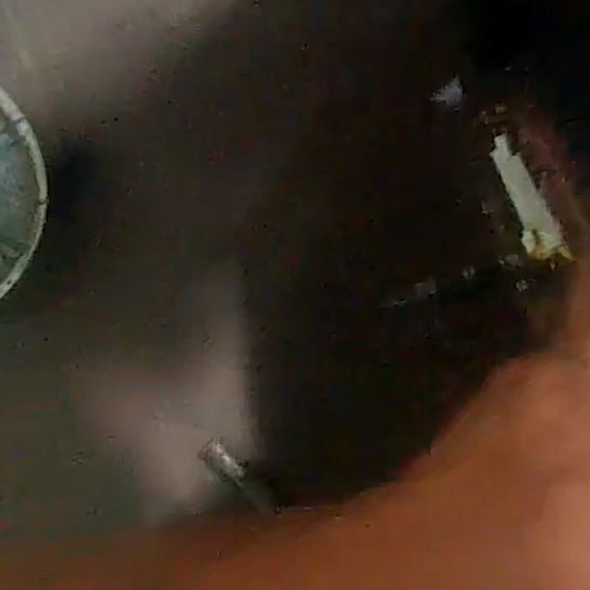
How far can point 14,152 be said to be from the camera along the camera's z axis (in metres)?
0.472

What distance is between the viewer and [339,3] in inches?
18.57

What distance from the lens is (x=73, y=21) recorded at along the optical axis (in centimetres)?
49.3

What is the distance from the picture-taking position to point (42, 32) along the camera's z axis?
0.492m

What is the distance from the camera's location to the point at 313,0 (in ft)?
1.559

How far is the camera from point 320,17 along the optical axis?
47.5cm

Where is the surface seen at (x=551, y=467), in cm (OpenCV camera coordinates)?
(5.1, 3.4, 10.8)

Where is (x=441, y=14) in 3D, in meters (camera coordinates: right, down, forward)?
(0.120, -0.228, 0.443)

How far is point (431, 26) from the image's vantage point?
1.467ft

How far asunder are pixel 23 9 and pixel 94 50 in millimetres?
77

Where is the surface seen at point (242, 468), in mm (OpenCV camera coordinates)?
(-44, 148, 475)

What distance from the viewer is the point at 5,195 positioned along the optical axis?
1.551 ft

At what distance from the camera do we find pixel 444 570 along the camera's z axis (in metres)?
0.110
